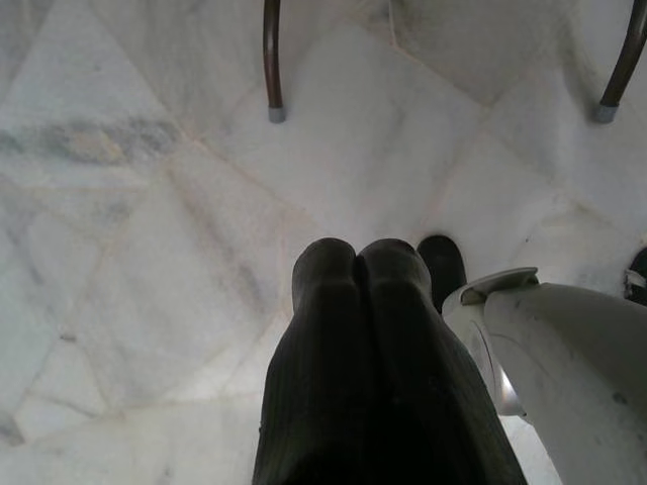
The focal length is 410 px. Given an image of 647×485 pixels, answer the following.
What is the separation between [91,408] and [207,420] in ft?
0.705

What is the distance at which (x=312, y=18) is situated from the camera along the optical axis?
2.032ft

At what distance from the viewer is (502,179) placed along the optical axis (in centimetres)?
59.9

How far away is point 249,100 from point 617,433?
24.27 inches

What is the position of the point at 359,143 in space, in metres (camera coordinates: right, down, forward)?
(0.050, -0.148, 0.622)

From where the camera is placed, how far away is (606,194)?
1.908 ft

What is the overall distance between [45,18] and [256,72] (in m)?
0.377

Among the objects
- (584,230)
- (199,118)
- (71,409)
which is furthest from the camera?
(71,409)

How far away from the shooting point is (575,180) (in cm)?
58.6

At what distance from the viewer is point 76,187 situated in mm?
691

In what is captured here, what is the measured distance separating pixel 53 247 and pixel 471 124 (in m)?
0.715

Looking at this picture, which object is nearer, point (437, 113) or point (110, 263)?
point (437, 113)

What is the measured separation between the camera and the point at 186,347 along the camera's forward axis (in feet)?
2.250

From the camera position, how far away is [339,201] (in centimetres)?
63.2

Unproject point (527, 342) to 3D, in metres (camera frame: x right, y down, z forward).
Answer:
(0.101, 0.051, 0.206)

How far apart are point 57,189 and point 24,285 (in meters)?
0.183

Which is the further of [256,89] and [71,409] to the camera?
[71,409]

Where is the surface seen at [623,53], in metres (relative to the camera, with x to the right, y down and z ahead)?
(0.364, -0.232, 0.501)

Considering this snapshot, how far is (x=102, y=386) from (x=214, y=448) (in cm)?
22.4

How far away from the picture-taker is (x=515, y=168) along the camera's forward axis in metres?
0.596

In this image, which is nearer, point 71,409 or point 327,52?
point 327,52

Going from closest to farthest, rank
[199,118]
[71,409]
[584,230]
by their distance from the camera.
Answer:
[584,230], [199,118], [71,409]

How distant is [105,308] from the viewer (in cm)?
70.1
